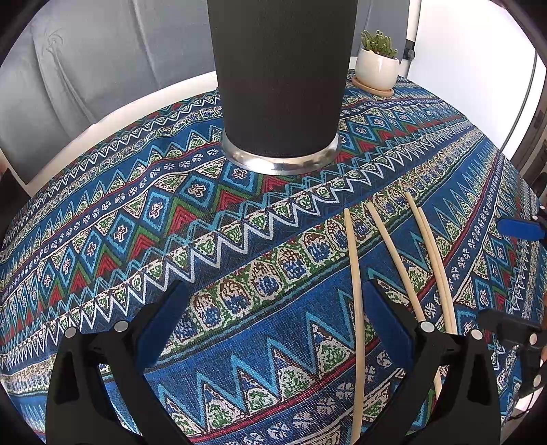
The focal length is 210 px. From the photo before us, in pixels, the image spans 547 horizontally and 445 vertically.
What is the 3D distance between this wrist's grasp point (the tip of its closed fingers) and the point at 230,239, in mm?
36

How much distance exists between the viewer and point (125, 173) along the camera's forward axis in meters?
0.175

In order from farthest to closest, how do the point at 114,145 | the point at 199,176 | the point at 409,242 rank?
the point at 114,145
the point at 199,176
the point at 409,242

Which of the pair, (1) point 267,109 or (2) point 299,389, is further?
(1) point 267,109

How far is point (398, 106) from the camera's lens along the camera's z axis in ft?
0.844

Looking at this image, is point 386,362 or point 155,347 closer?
point 155,347

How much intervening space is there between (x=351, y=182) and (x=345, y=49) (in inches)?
4.09

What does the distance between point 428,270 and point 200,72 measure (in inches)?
17.89

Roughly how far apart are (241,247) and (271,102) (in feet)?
0.315

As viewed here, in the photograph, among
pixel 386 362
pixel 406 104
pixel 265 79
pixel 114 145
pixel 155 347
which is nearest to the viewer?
pixel 155 347

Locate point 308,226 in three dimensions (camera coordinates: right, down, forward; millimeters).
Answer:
(24, 2, 138)

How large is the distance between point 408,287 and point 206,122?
9.74 inches

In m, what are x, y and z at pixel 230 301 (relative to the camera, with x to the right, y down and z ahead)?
(-0.024, 0.044, 0.111)

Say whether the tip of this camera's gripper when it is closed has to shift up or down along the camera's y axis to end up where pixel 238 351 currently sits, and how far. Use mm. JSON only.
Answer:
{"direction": "down", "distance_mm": 33}

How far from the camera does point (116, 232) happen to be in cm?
13.6

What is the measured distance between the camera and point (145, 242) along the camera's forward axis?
0.430 feet

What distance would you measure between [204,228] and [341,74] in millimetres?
146

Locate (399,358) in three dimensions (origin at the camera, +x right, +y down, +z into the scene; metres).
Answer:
(0.052, 0.055, 0.061)

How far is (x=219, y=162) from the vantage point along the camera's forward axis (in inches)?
6.90

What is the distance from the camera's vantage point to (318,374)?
88 millimetres

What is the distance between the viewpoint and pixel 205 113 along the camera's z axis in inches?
8.80

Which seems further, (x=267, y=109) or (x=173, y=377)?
(x=267, y=109)

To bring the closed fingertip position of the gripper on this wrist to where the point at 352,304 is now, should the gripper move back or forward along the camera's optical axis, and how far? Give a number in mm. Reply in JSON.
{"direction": "back", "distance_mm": 22}

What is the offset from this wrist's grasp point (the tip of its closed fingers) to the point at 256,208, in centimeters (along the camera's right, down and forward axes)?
(-1.1, -4.5, 1.5)

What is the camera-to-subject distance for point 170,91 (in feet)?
1.019

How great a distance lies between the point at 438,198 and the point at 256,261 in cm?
17.5

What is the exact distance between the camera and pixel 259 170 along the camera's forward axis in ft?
0.543
